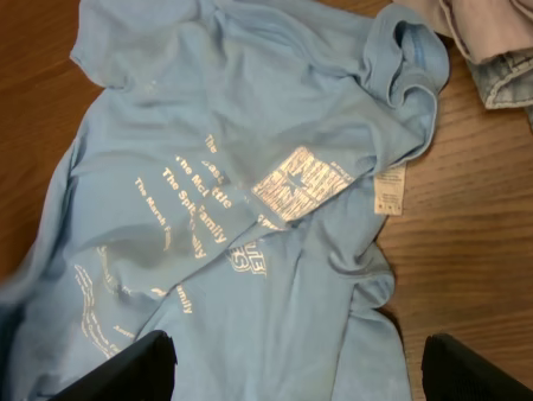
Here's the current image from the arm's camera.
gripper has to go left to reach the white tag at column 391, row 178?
No.
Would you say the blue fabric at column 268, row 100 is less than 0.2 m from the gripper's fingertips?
No.
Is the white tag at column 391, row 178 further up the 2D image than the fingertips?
Yes.
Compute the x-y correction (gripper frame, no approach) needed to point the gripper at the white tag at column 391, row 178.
Right by 0.069 m / down by 0.025 m.
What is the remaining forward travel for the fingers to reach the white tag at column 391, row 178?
About 0.200 m.
